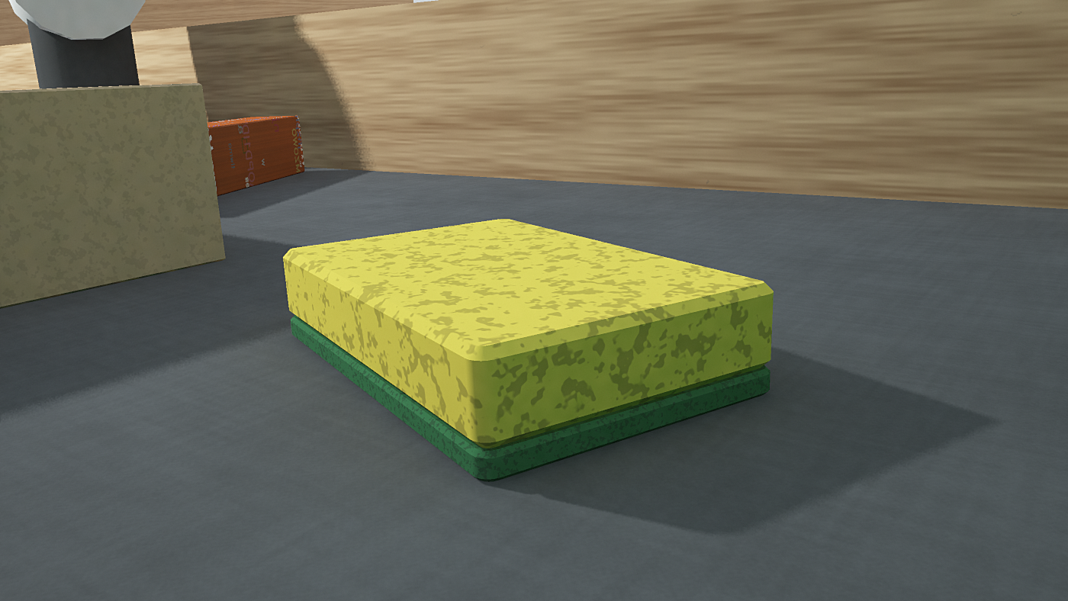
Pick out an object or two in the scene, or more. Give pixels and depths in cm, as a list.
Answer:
- sponge (529, 337): 14.9 cm

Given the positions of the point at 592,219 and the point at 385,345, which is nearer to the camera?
the point at 385,345

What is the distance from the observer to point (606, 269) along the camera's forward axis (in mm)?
196

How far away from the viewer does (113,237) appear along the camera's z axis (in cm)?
30.8

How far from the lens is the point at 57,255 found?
0.294 m

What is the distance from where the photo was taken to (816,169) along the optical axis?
478 millimetres

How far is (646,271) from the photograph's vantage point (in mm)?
193

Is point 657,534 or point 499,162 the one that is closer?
point 657,534

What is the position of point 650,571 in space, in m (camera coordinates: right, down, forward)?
(0.017, 0.039, 0.122)

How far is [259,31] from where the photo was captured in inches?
28.82

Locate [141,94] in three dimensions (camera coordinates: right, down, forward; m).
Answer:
(-0.143, -0.075, 0.309)

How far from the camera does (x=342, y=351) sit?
0.206 meters

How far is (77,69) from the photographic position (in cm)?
68.6

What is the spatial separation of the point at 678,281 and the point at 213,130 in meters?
0.432

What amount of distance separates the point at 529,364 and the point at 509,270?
54mm

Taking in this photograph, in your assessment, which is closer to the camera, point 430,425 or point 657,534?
point 657,534

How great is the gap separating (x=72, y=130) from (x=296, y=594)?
23.6 cm

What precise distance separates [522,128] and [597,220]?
207 millimetres
